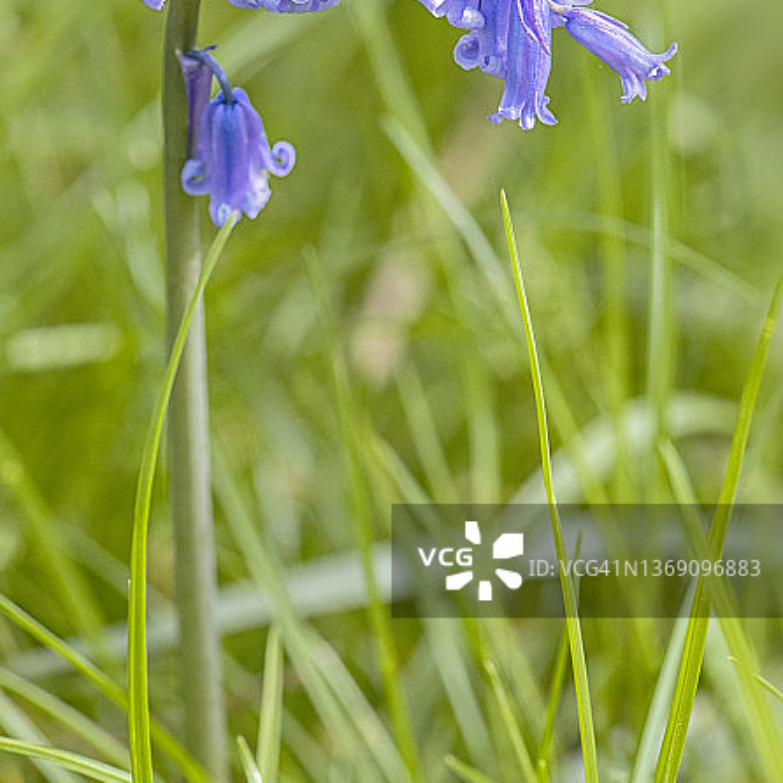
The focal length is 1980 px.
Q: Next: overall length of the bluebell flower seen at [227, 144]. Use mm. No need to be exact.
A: 18
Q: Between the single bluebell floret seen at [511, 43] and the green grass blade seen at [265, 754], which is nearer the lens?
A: single bluebell floret
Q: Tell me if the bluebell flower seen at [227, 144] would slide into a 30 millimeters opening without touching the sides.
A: yep
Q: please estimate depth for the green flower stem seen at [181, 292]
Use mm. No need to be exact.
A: 217
